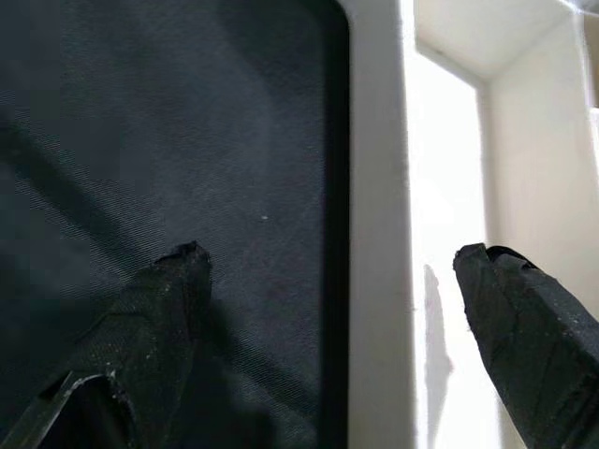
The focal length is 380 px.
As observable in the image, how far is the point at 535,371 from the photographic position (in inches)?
2.78

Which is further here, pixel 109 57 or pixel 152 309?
pixel 109 57

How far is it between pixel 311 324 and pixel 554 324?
3.28 inches

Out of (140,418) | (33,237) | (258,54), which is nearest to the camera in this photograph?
(140,418)

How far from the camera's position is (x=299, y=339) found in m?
0.133

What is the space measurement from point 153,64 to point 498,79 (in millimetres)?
171

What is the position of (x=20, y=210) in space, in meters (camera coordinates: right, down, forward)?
(-0.078, -0.003, 0.106)

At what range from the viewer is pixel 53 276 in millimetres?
105

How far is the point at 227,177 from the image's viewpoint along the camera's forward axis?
0.457 ft

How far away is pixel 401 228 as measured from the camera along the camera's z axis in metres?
0.108

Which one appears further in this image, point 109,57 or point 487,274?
point 109,57

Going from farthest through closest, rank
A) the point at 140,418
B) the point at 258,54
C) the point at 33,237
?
1. the point at 258,54
2. the point at 33,237
3. the point at 140,418

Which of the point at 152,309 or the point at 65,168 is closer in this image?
the point at 152,309

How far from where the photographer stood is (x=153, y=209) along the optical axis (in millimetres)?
123

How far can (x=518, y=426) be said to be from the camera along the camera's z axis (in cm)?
7.6

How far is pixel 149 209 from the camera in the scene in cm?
12.2

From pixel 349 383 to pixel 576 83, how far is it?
0.163 metres

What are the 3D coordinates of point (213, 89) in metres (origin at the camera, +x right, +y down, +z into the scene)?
(-0.033, -0.051, 0.148)

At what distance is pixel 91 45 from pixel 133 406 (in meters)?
0.121

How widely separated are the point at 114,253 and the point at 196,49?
0.284 ft

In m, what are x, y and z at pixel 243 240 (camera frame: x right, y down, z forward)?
(-0.020, 0.007, 0.136)

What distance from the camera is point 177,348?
79mm

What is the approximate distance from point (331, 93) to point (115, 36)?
0.090 meters
